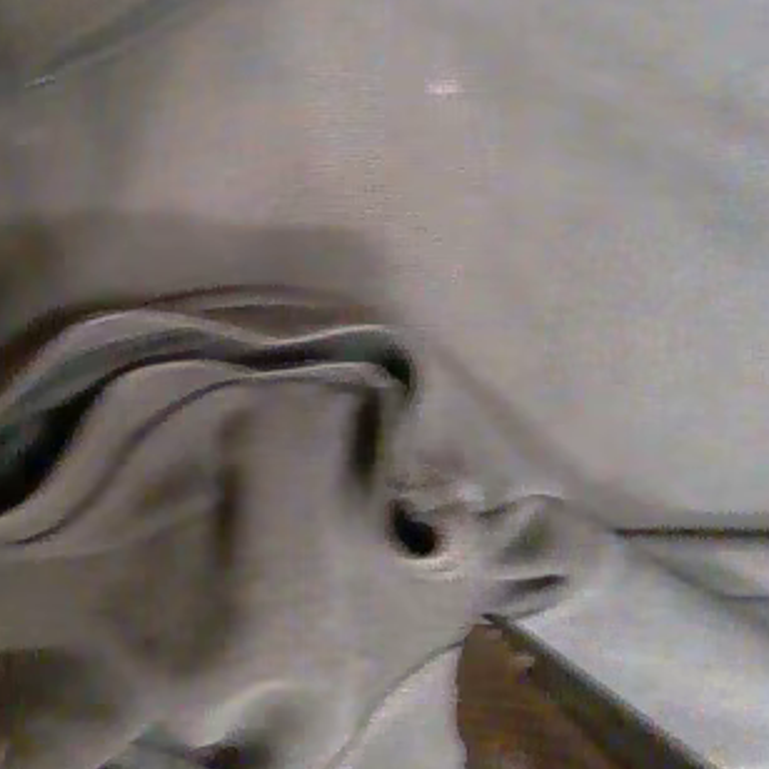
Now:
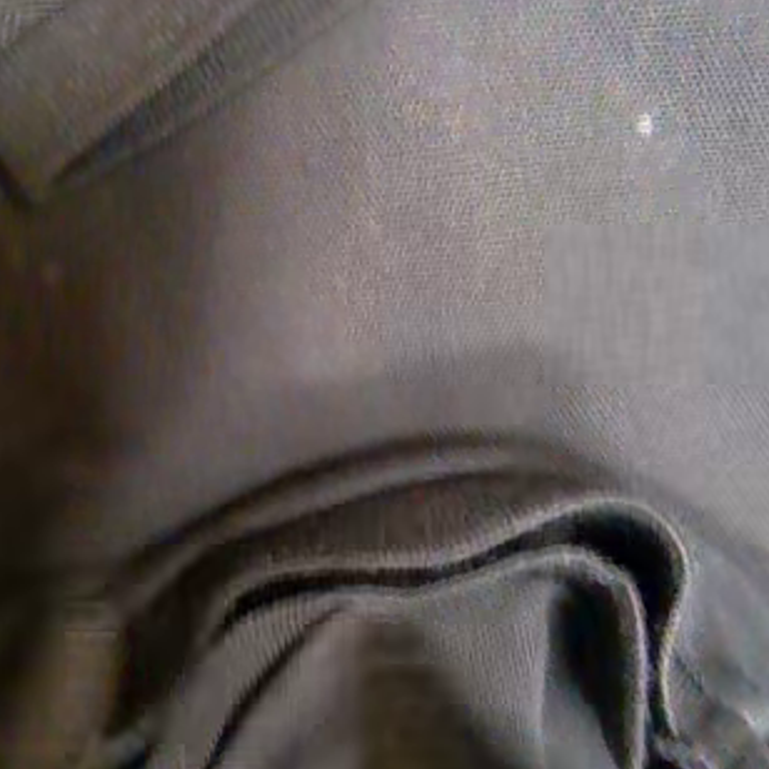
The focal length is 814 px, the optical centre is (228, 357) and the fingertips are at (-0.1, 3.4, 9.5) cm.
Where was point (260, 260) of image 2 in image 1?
[172, 149]
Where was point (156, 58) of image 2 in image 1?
out of view
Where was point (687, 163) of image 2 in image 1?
[473, 119]
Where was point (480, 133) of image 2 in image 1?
[332, 79]
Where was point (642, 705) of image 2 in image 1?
[385, 463]
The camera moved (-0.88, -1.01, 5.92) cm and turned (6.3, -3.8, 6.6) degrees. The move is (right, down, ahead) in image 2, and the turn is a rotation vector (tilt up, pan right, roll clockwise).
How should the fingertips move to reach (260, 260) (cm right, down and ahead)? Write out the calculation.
Same point in image 1: (172, 149)
Lens distortion: small
Without the rotation = (172, 149) rotated by (-6.3, 3.8, -6.6) degrees = (209, 247)
Disparity in x = 209 − 260 = -51 px
Pixels from centre = 209 − 228 = -19 px
Depth = (focal length × move right − pixels from centre × move ahead) ÷ disparity = (814 × (-0.88) − (-19) × 5.92) ÷ (-51) = (-716.32 − (-112.48)) ÷ (-51) = -603.84 ÷ (-51) = 11.8 cm
Right of the camera = (x − centre x) × depth ÷ focal length = (260 − 228) × 11.8 ÷ 814 = 0.5 cm
Down from the camera = (y − centre y) × depth ÷ focal length = (260 − 357) × 11.8 ÷ 814 = -1.4 cm
From the fingertips = (right, down, depth) − fingertips = (0.5, -1.4, 11.8) − (-0.1, 3.4, 9.5) = (0.6, -4.8, 2.3) cm
If I closed now, would that point be between the fingertips? no
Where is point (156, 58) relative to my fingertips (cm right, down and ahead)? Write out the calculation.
Same point in image 1: out of view, so can't triangulate
Depth ≈ 11.1 cm
Right of the camera = (x − centre x) × depth ÷ focal length = (156 − 228) × 11.1 ÷ 814 = -1.0 cm
Down from the camera = (y − centre y) × depth ÷ focal length = (58 − 357) × 11.1 ÷ 814 = -4.1 cm
From the fingertips = (right, down, depth) − fingertips = (-1.0, -4.1, 11.1) − (-0.1, 3.4, 9.5) = (-0.9, -7.5, 1.6) cm
If I closed now, would that point be between the fingertips? no
